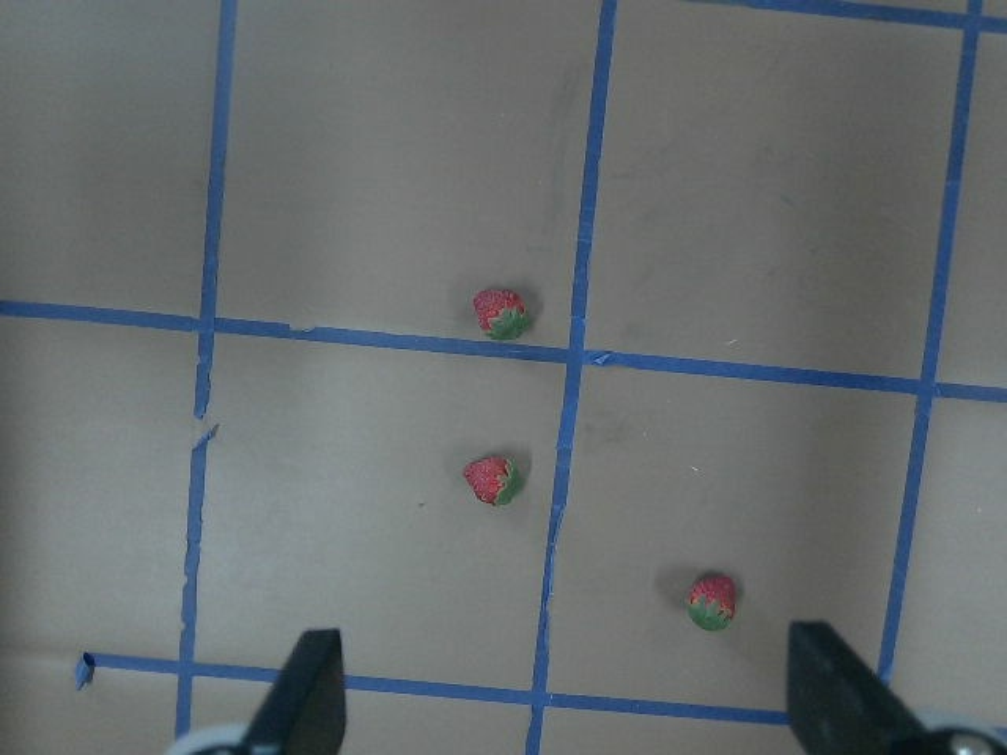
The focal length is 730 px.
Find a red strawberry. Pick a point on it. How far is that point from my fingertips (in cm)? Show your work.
Where the fingertips would meet: pixel (561, 642), depth ≈ 16.0 cm
Red strawberry: pixel (501, 313), depth ≈ 45.1 cm
Ahead = object depth - fingertip depth = 45.1 - 16.0 = 29.1 cm
Right of the fingertips ≈ -1.5 cm
Down from the fingertips ≈ -9.9 cm
Total distance = √(ahead² + right² + down²) = √(29.1² + (-1.5)² + (-9.9)²) = 30.8 cm
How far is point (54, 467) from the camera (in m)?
0.489
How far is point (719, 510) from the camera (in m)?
0.496
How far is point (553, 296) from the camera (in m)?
0.481
